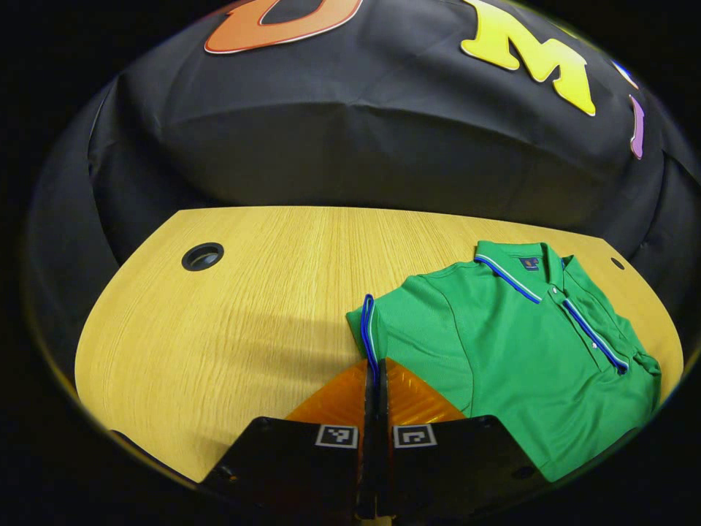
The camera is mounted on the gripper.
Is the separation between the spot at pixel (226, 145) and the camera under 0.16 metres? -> no
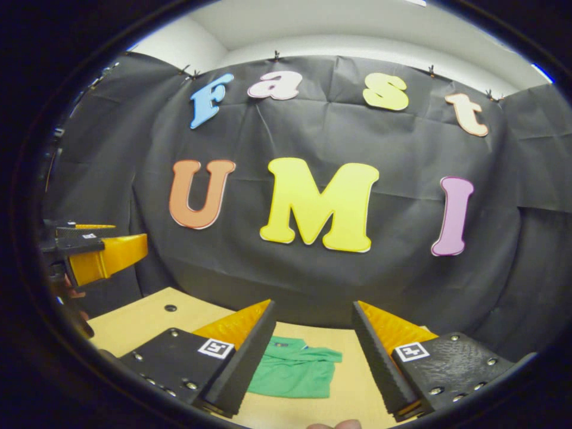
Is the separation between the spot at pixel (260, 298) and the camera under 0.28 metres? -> no
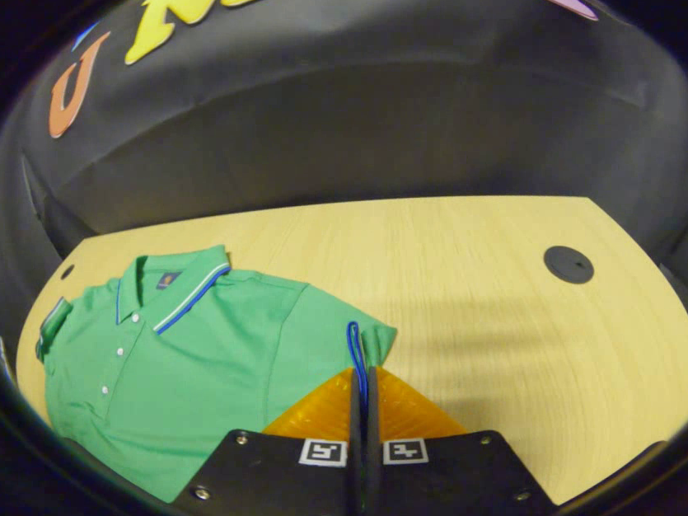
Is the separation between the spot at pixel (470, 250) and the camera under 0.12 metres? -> no
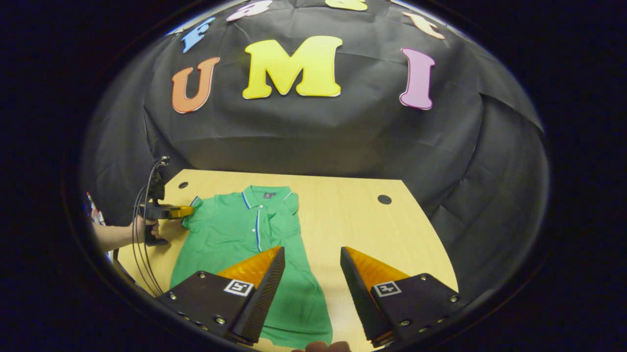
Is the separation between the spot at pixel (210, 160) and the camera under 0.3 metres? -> no
